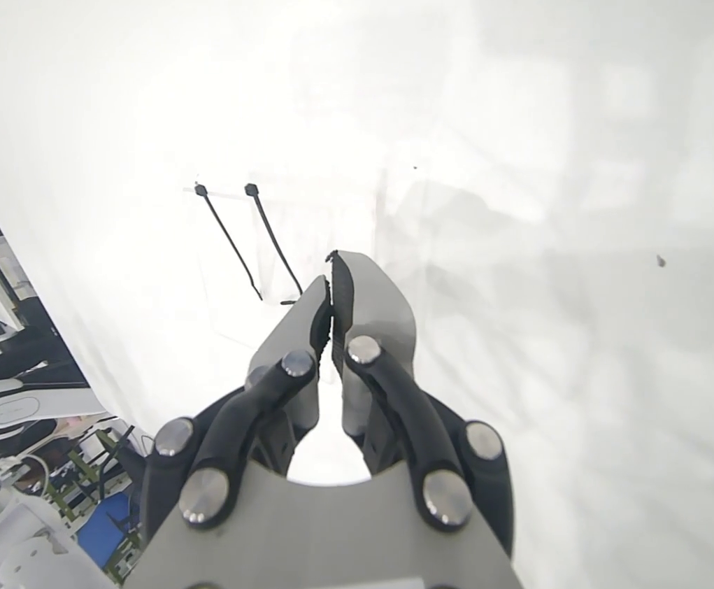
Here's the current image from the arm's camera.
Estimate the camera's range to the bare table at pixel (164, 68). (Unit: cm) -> 17.0 centimetres
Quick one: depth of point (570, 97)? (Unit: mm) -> 104 millimetres
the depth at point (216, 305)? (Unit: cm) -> 25.7 centimetres
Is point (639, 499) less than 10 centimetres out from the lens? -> no
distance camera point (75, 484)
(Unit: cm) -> 311.3 centimetres
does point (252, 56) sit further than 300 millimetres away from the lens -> no
